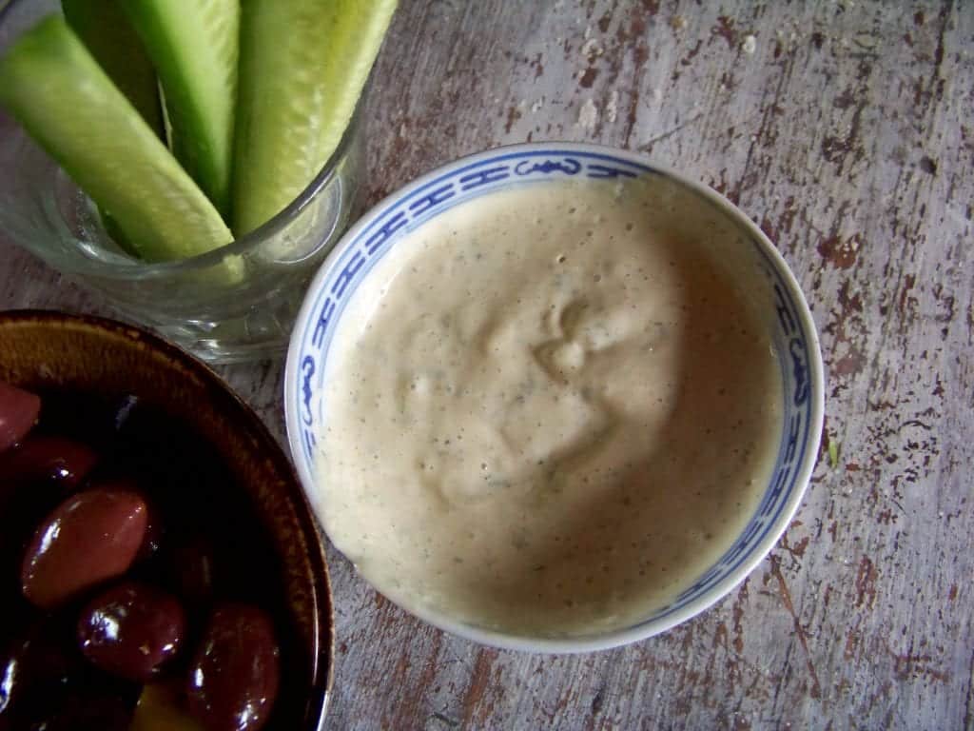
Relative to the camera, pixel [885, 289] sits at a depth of three hundred two millimetres.
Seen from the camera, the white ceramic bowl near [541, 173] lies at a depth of two hundred seventy-two millimetres.
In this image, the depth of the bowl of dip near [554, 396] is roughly two hundred sixty-three millimetres.
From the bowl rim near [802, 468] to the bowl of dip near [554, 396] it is fifty millimetres.
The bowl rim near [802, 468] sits two hundred forty-eight millimetres from the camera.
